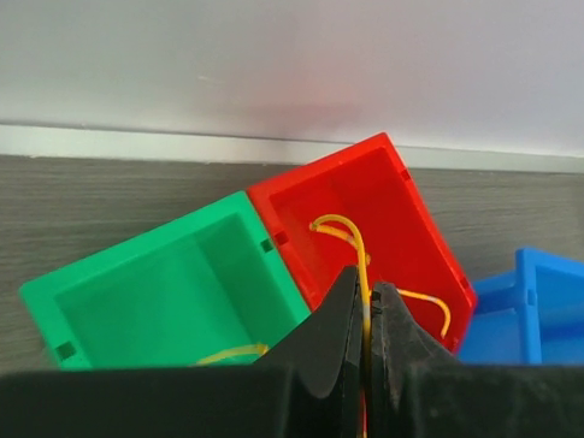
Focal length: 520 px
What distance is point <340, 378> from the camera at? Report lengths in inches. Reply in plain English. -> Point <340, 378> is at a depth of 2.9 in.
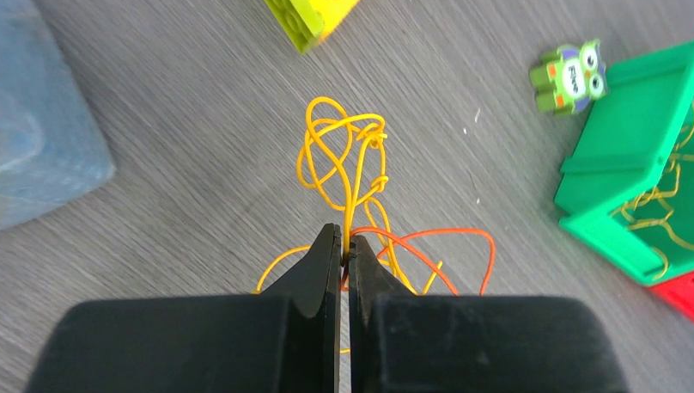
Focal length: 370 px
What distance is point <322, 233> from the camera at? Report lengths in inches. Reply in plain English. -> Point <322, 233> is at a depth of 5.6 in.
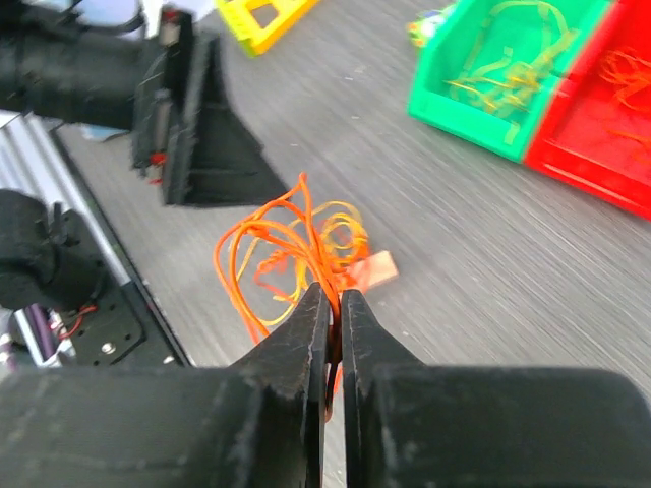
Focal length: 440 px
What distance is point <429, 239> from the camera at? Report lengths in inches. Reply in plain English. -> Point <429, 239> is at a depth of 16.0 in.
